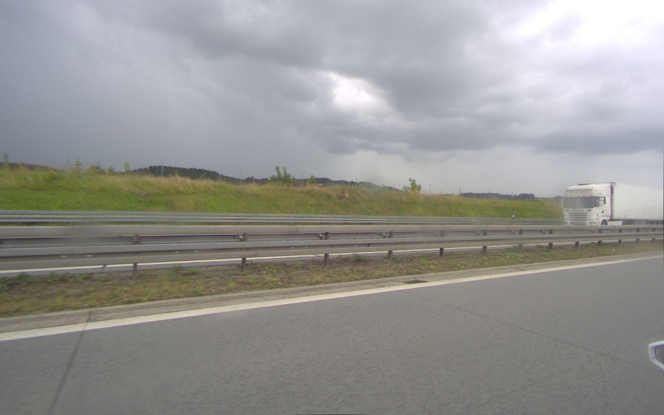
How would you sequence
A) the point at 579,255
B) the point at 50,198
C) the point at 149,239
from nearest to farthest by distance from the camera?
1. the point at 149,239
2. the point at 579,255
3. the point at 50,198

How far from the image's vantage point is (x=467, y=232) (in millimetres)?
11268

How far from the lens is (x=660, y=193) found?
1326 inches

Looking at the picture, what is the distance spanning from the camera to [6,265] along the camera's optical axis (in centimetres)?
509

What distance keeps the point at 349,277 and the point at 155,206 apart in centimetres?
1794

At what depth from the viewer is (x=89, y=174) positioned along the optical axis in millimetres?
21847

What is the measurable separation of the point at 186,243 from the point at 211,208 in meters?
17.4

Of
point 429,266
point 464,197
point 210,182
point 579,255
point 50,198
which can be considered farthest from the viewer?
point 464,197

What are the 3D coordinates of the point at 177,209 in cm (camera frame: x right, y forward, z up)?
(-938, 2035, 1)

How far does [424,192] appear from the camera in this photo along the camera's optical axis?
35.1 metres

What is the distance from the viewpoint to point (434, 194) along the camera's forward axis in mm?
36120

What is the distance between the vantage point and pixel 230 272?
6876mm

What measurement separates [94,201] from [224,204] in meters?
7.46

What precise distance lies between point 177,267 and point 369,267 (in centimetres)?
415

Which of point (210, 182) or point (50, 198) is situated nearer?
point (50, 198)

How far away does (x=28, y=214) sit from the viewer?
1675cm

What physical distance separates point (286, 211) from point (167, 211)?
748 centimetres

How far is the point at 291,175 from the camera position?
35.3 meters

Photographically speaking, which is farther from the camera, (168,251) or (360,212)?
(360,212)

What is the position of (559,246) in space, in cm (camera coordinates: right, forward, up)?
(870, 1315, -136)

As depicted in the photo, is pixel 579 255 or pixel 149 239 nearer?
pixel 149 239

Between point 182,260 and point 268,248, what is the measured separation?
6.47 feet

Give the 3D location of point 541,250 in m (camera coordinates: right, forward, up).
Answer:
(7.25, 11.96, -1.37)
